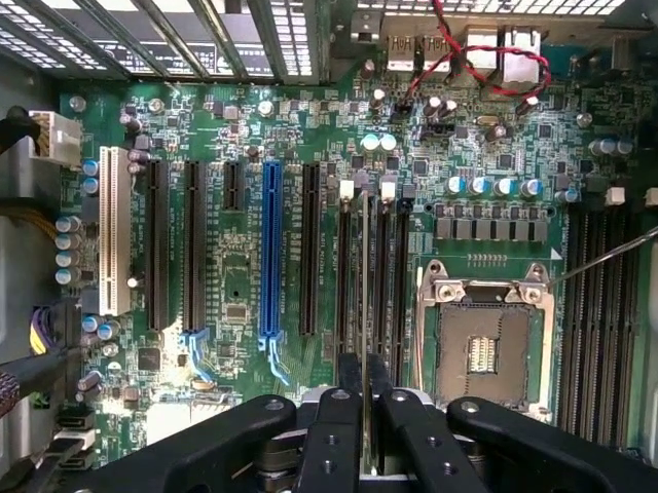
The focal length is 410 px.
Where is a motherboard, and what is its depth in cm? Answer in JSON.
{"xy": [272, 231], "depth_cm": 20.7}
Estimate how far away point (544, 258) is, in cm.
21.8
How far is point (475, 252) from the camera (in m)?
0.218
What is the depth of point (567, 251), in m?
0.219
